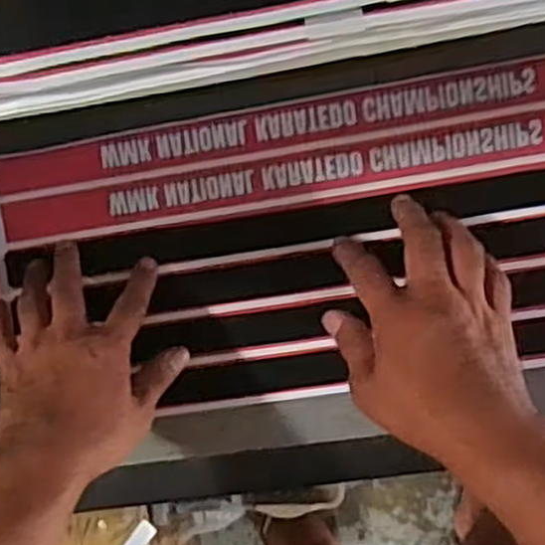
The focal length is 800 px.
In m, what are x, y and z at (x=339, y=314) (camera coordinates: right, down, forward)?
(0.044, 0.029, 0.551)

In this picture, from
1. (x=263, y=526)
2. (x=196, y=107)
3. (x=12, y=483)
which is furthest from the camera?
(x=263, y=526)

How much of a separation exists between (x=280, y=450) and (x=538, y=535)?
217 mm

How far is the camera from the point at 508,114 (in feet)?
1.936

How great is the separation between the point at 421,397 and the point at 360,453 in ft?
0.447

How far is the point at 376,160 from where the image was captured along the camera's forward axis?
23.25 inches

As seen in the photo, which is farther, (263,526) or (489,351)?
(263,526)

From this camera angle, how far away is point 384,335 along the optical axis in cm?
50.1

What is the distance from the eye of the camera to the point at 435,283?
1.658 ft

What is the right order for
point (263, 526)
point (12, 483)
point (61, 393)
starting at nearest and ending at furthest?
point (12, 483)
point (61, 393)
point (263, 526)

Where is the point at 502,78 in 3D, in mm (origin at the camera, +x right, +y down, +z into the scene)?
(155, -132, 590)

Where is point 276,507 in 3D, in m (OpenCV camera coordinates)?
(0.005, 0.264, 0.883)

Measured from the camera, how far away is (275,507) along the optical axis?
0.884m

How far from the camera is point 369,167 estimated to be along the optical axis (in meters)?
0.591

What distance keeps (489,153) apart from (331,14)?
349 mm

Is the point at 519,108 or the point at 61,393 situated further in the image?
the point at 519,108

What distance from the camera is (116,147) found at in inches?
22.80

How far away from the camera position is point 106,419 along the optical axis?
47.1 cm

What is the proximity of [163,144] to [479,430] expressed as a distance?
0.968 ft

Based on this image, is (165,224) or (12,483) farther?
(165,224)

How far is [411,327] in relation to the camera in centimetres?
49.4

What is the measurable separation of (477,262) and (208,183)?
19.5 cm

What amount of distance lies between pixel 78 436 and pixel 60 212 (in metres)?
0.203
